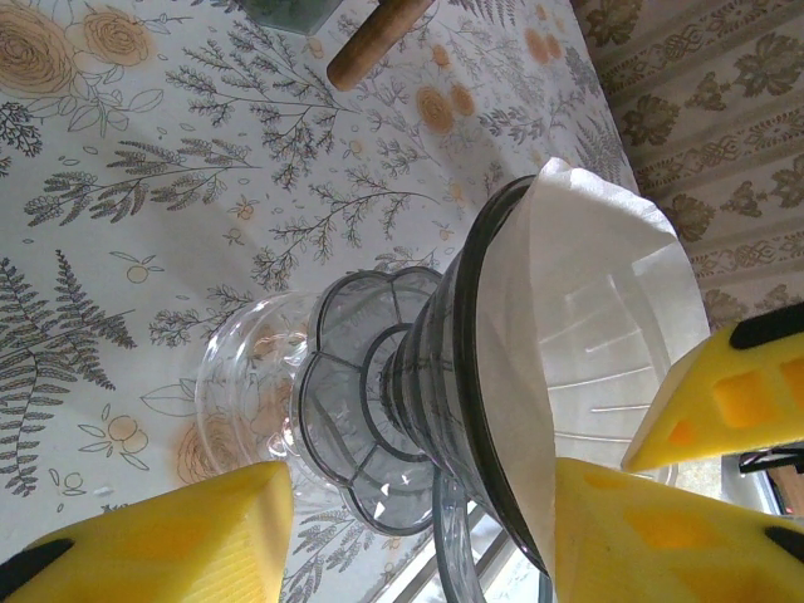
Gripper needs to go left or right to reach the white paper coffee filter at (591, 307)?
right
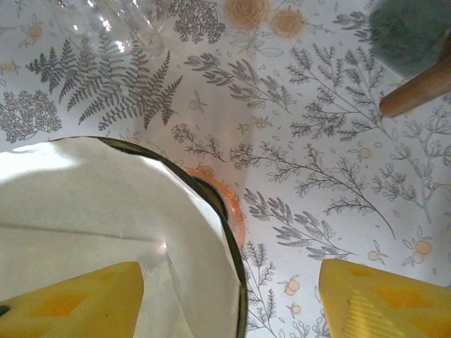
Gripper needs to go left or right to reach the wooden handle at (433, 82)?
right
